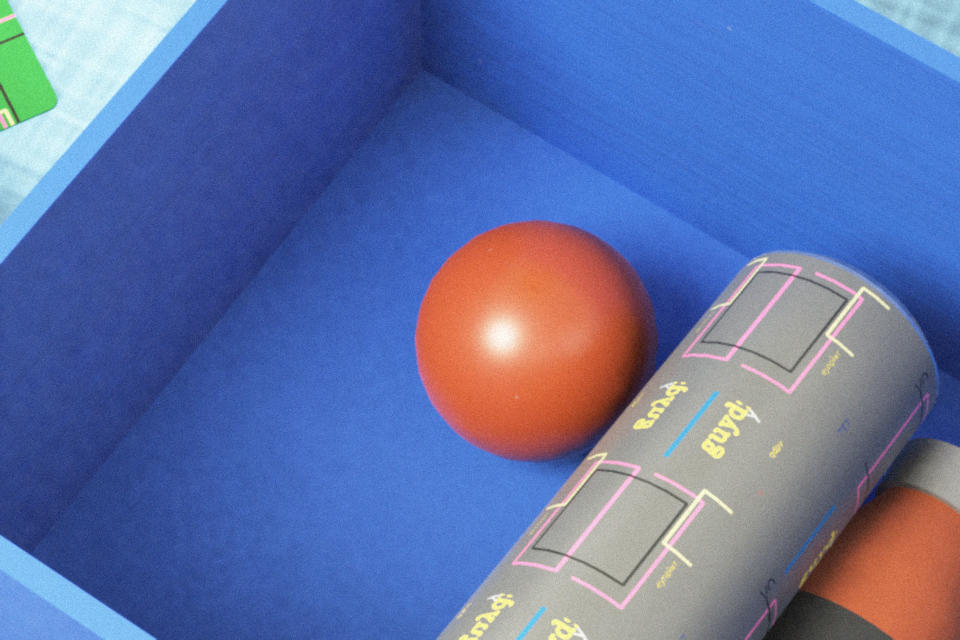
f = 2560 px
Depth to the ball at 535,340, please. ~571 mm
Tell me how far into the scene pixel 391,94 sits, measured from the camera. ~656 mm
Report the depth value at pixel 307,194. ~640 mm
Looking at this photo, what's the depth of pixel 751,186? ~612 mm
